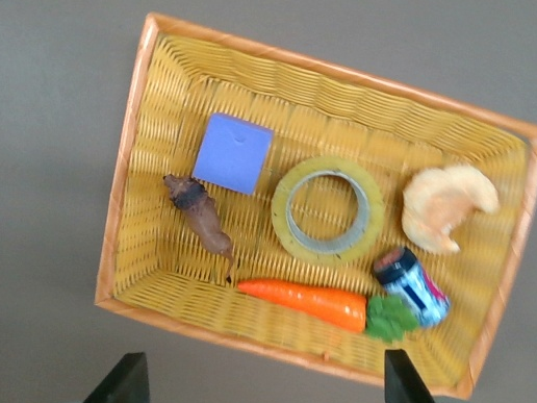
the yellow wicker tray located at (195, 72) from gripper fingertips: 33.0 centimetres
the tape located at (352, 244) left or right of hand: right
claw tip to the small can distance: 27.6 centimetres
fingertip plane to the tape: 24.1 centimetres
